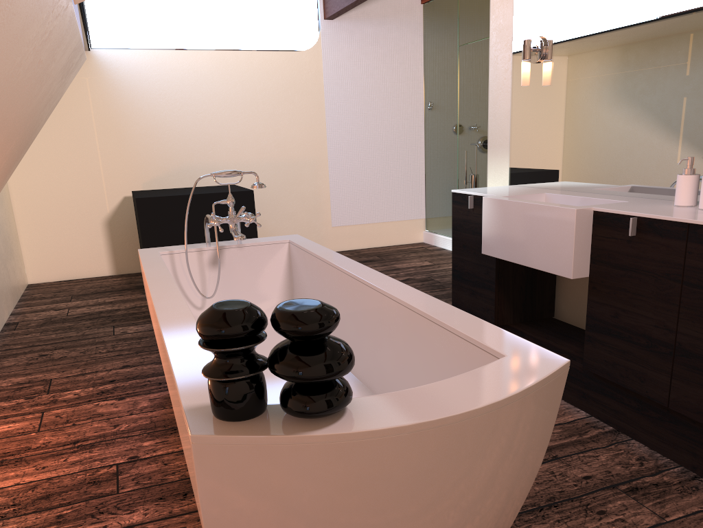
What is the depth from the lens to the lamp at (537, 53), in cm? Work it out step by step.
Edges: (545, 37), (543, 85)
True size parallel to the image plane ≈ 23.0 cm
Size in the image = √((545 - 543)² + (85 - 37)²) = 48 px
Focal length ≈ 610 px
Distance = focal length · true size / size in the image = 610 · 23.0 / 48 = 292.3 cm
